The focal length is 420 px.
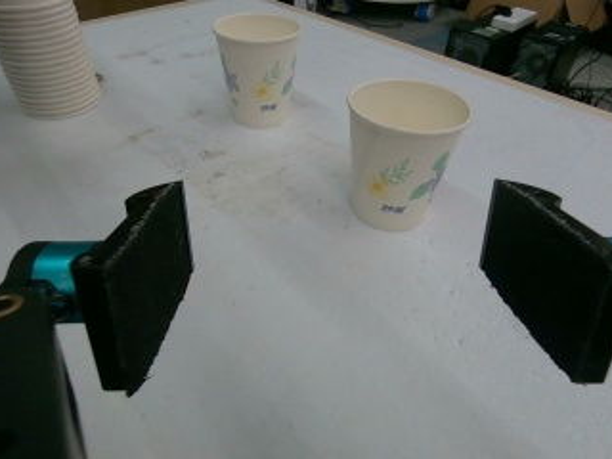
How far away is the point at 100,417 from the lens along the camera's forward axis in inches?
7.30

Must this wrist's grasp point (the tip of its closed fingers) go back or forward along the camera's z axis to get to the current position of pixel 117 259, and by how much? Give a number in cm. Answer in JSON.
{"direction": "back", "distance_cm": 4.1}

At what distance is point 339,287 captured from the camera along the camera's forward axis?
0.803 feet

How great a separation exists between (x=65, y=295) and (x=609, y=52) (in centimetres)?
300.7

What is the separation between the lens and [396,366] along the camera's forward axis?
0.209 metres

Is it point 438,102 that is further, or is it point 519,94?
point 519,94

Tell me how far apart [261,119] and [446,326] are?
0.785ft

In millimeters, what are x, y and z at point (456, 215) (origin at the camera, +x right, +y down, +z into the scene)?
(107, -10, 297)

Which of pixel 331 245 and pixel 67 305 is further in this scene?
pixel 331 245

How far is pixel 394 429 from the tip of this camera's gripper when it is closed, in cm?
11.6

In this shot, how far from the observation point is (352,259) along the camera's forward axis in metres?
0.262

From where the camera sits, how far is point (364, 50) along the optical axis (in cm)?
52.9

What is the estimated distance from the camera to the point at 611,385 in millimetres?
206

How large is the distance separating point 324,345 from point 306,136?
0.688 ft

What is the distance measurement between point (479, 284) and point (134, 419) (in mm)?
199

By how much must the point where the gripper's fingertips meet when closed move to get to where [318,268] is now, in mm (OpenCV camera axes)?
(-1, 18, 142)

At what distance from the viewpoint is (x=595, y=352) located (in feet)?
0.244

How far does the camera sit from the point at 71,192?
302 mm

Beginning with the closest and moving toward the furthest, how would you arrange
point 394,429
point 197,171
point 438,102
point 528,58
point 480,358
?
point 394,429 → point 480,358 → point 438,102 → point 197,171 → point 528,58

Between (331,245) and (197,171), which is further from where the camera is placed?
(197,171)

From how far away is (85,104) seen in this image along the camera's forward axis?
15.22 inches

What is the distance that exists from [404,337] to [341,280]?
5.0 cm

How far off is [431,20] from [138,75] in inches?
113.61

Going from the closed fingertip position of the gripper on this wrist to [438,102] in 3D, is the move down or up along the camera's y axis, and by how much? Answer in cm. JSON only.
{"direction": "up", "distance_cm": 8.8}

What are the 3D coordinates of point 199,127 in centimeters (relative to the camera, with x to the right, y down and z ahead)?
(-9.6, -9.3, 37.5)

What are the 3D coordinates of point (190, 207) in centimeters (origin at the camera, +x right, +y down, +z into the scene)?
(-8.1, -1.6, 29.3)

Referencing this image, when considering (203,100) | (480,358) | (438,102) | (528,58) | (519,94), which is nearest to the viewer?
(480,358)
